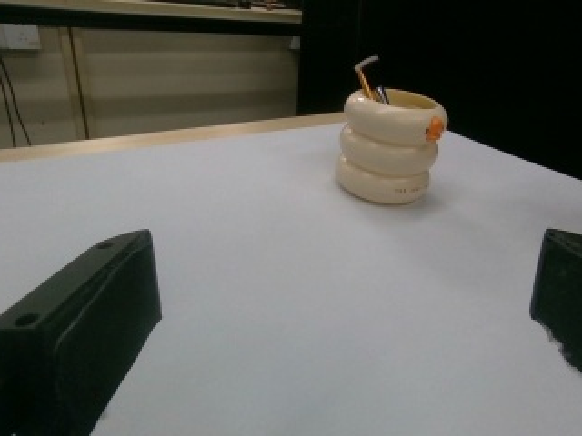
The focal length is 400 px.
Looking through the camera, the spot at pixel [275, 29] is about 131.7 cm away.
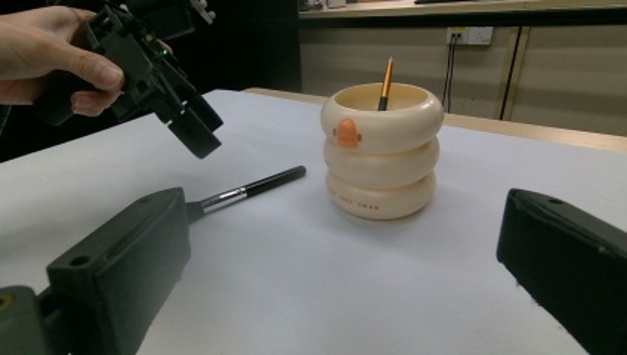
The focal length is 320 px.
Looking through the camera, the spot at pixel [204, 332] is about 20.5 cm away.
